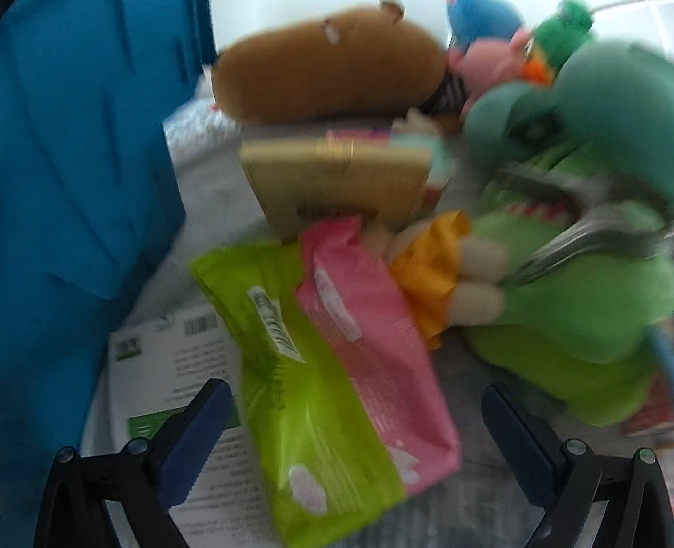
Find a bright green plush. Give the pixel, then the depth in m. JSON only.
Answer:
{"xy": [579, 303], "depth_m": 0.098}

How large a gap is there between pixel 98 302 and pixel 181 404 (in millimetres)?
77

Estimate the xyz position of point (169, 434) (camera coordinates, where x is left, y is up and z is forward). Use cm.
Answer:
(5.0, -4.5, 6.8)

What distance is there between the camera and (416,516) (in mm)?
118

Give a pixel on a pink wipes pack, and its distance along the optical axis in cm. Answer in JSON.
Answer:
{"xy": [379, 347], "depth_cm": 12.8}

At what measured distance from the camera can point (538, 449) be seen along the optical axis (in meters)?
0.058

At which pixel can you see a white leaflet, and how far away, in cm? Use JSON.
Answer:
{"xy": [184, 357], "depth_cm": 16.3}

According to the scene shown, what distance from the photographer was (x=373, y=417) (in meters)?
0.118

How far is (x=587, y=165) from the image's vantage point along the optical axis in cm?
12.5

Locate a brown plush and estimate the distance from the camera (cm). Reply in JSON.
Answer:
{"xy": [325, 73], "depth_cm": 27.8}

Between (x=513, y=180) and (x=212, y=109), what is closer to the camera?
(x=513, y=180)

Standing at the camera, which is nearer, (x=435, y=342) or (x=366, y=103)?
(x=435, y=342)

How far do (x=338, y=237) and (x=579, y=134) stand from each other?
0.162 metres

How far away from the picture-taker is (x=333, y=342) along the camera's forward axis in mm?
131

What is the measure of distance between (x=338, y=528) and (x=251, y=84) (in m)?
0.396

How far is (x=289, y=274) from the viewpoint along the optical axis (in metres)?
0.147

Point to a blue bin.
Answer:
[62,186]

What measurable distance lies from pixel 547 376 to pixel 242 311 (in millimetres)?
160

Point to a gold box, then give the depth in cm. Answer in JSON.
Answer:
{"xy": [340, 181], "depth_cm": 16.1}

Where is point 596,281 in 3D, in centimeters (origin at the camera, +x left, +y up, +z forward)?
(-11.3, -0.1, 9.5)

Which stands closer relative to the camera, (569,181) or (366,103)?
(569,181)

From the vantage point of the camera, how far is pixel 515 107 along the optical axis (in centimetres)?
17.7

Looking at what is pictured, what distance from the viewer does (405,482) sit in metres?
0.105
